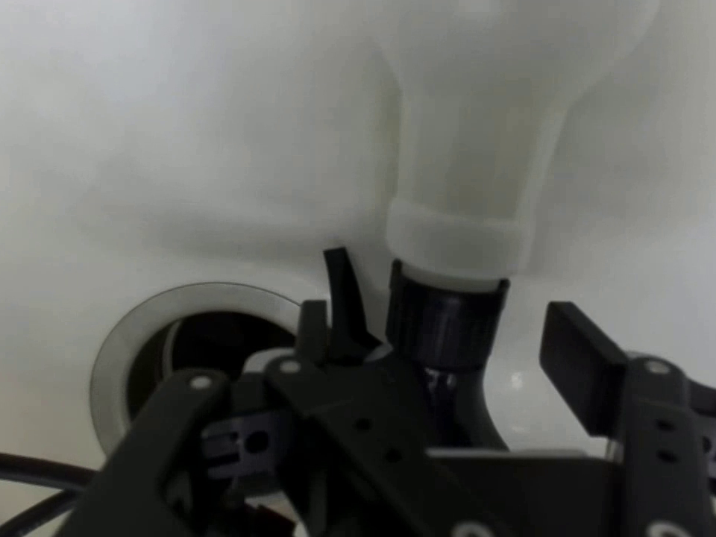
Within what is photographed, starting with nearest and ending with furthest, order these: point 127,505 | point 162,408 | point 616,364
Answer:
point 127,505 → point 162,408 → point 616,364

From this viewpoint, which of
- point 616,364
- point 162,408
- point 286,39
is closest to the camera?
point 162,408

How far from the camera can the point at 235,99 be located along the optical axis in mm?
184

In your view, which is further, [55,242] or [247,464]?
[55,242]

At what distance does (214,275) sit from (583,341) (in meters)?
0.128

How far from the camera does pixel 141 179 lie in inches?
7.59

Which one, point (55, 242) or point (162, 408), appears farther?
point (55, 242)

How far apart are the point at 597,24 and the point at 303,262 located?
0.118 m

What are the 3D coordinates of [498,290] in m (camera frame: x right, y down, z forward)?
(0.039, 0.006, 0.156)

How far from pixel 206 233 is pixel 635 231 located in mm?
151

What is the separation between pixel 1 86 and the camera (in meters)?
0.182

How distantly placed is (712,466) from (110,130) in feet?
0.646

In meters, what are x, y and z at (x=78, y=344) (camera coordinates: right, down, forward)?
(-0.111, 0.030, 0.213)

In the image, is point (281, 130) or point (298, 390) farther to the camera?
point (281, 130)

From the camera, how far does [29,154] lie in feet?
0.622

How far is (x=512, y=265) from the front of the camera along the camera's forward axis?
0.155m

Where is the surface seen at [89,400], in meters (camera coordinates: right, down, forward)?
(-0.111, 0.055, 0.221)

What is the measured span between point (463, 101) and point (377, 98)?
55 mm

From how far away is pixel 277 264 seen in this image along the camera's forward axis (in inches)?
7.96

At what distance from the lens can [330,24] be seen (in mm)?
177

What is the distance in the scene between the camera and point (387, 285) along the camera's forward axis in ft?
0.664

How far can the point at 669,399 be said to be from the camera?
0.107m

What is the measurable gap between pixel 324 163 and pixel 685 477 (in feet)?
0.459
